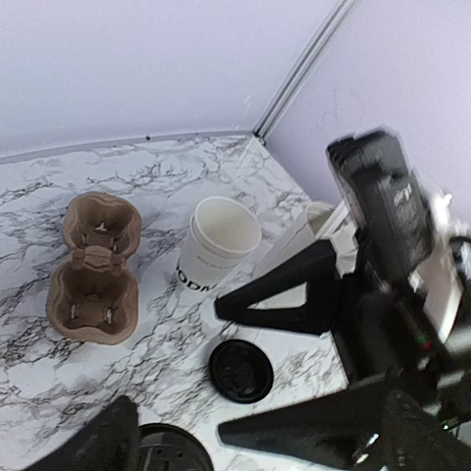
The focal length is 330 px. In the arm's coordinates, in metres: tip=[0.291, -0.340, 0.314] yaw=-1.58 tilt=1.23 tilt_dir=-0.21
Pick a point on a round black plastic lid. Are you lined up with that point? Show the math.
Round black plastic lid: pixel (241, 370)
Where the gripper would land if lowered vertically: (149, 454)
Gap right in the picture ≈ 0.131 m
Gap up in the picture ≈ 0.137 m
Picture right, in the arm's axes = (cos(yaw), sin(yaw)) = (cos(-1.58), sin(-1.58)) = (-0.009, -1.000)
Picture up, in the arm's axes = (-sin(yaw), cos(yaw)) = (1.000, -0.009)
Move = gap right * picture right + gap up * picture up = 0.131 * (-0.009, -1.000) + 0.137 * (1.000, -0.009) = (0.136, -0.132) m
New position = tip + move = (0.291, -0.340) + (0.136, -0.132) = (0.427, -0.472) m
Distance to move = sqrt(0.136^2 + (-0.132)^2) = 0.190 m
Lined up (within 0.02 m)? 0.190 >= 0.02, so no
